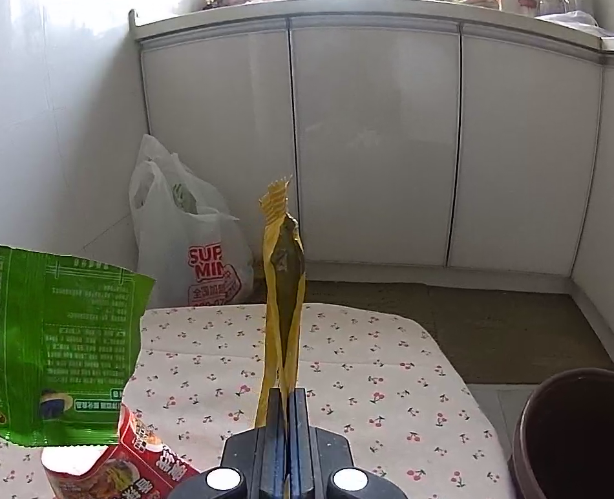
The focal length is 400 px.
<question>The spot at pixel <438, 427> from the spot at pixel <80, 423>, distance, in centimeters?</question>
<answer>Approximately 33.4 centimetres.</answer>
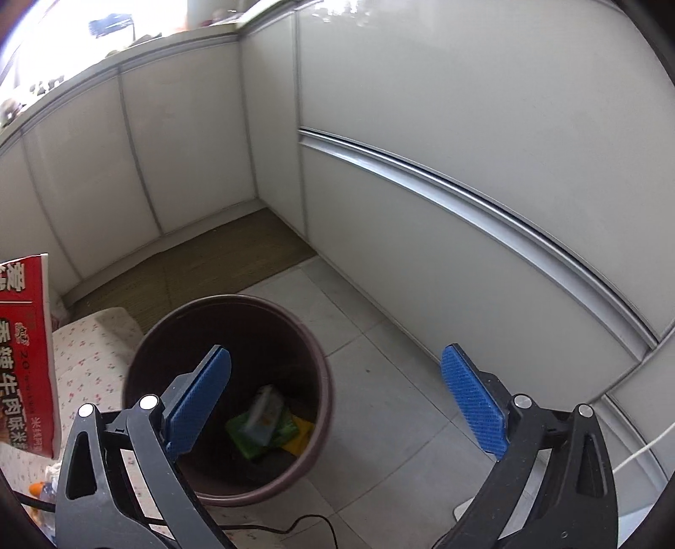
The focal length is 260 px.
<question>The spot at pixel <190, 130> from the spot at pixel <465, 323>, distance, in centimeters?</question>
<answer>Approximately 90.0 centimetres.</answer>
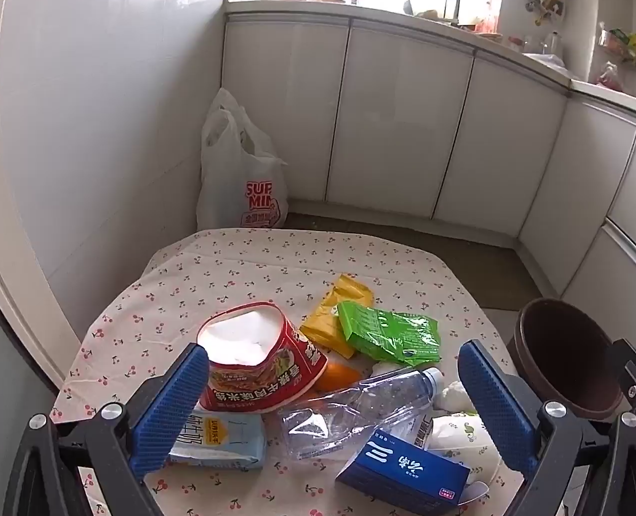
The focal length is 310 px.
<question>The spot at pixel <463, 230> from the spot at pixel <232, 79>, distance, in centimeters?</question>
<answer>Approximately 99.6 centimetres.</answer>
